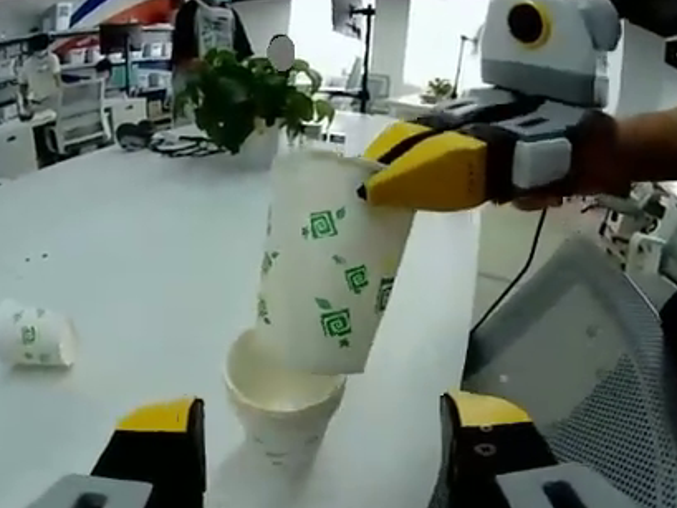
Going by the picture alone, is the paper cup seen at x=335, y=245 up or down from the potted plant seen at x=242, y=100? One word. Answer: down
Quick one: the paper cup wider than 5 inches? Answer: no
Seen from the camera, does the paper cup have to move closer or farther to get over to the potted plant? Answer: farther
